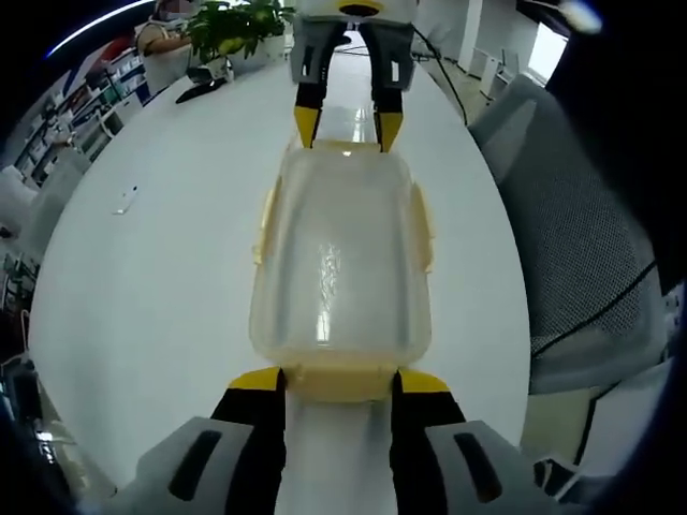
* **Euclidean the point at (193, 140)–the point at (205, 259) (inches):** 10.9
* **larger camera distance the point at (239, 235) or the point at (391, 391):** point at (239, 235)
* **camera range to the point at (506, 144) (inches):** 10.3
